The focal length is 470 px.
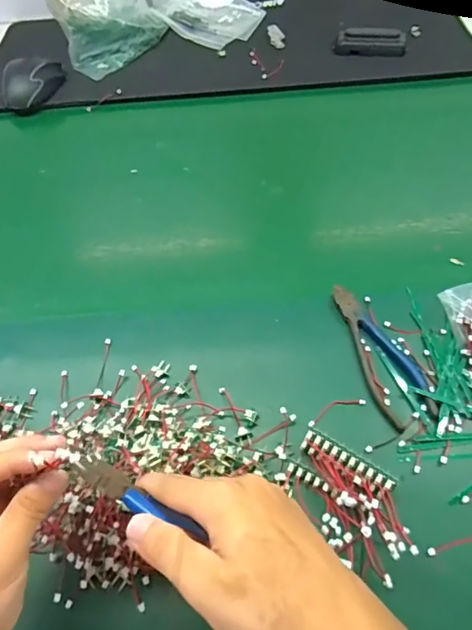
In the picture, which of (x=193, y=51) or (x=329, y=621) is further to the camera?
(x=193, y=51)

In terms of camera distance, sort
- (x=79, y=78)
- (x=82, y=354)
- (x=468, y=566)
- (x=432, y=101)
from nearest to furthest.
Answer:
(x=468, y=566) < (x=82, y=354) < (x=432, y=101) < (x=79, y=78)

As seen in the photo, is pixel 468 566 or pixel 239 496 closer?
pixel 239 496

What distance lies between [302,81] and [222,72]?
12.7cm

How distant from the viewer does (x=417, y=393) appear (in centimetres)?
40.7

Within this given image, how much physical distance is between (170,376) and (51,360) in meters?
0.12

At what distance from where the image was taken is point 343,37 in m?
0.76

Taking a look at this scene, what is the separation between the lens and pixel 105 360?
446 millimetres

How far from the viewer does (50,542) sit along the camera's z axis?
353mm

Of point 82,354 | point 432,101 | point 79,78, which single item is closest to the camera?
point 82,354

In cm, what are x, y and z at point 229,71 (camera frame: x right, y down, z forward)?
(-1.0, -38.6, 74.6)

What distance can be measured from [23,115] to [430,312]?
0.65 m

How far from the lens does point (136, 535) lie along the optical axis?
0.847 feet

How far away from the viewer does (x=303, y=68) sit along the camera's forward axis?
2.435ft

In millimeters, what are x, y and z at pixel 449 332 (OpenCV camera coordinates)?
(198, 16, 437)

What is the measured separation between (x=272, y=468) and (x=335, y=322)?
0.15m

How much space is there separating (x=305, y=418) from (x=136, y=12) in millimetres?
746

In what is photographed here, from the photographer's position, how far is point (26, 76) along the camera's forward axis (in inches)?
27.43

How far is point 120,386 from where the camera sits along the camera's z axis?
43.1cm

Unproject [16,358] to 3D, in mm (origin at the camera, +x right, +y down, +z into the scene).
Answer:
(-212, 42, 455)

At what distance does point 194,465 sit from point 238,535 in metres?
0.13

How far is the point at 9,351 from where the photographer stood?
460 mm
